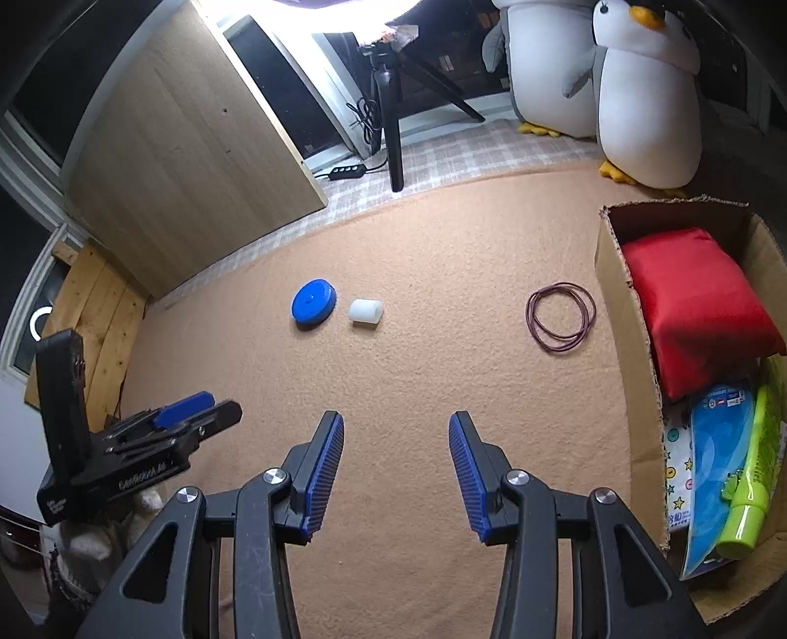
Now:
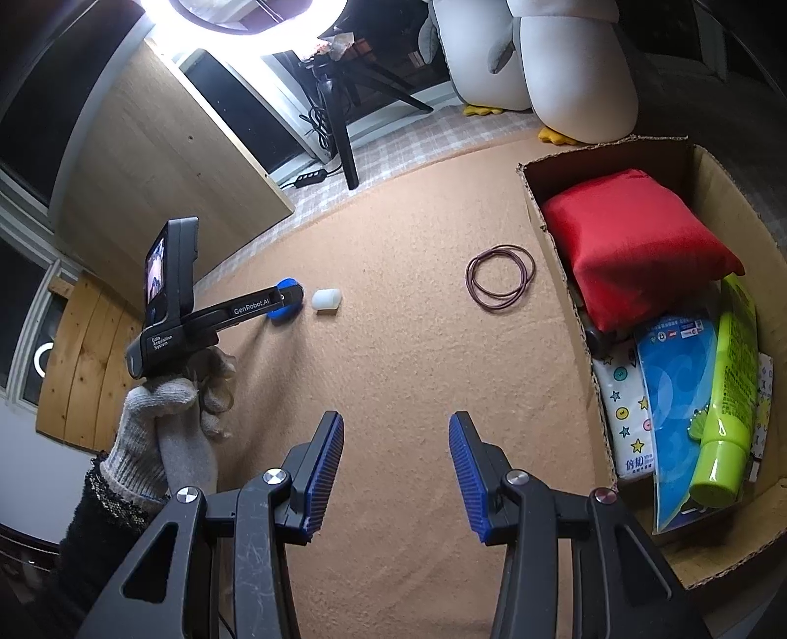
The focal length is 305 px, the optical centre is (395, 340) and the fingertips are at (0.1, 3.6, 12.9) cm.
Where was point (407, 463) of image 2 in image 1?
[449, 501]
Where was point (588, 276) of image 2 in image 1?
[664, 339]
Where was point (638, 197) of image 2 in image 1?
[705, 261]
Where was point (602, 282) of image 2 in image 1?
[675, 347]
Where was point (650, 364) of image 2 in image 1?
[700, 429]
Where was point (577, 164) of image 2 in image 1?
[652, 215]
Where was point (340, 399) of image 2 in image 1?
[377, 425]
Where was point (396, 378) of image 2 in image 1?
[444, 410]
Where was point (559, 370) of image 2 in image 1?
[610, 421]
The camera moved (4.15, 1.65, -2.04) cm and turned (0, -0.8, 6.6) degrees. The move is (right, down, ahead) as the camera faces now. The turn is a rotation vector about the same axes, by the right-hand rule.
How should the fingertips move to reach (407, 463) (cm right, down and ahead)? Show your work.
Same point in image 1: (449, 501)
Lens distortion: too large to triangulate
Depth by eye ~ 19.9 cm
Right of the camera ~ 0.8 cm
Down from the camera ~ 8.5 cm
Offset = (right, down, depth) - fingertips = (0.8, 8.5, 19.9) - (0.1, 3.6, 12.9) = (0.7, 4.9, 7.0) cm
Between the fingers? no
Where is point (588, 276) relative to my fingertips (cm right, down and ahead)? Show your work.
Same point in image 1: (664, 339)
Lens distortion: too large to triangulate
Depth by eye ~ 12.8 cm
Right of the camera ~ 9.6 cm
Down from the camera ~ -3.2 cm
Offset = (right, down, depth) - fingertips = (9.6, -3.2, 12.8) - (0.1, 3.6, 12.9) = (9.5, -6.8, -0.1) cm
Between the fingers? no
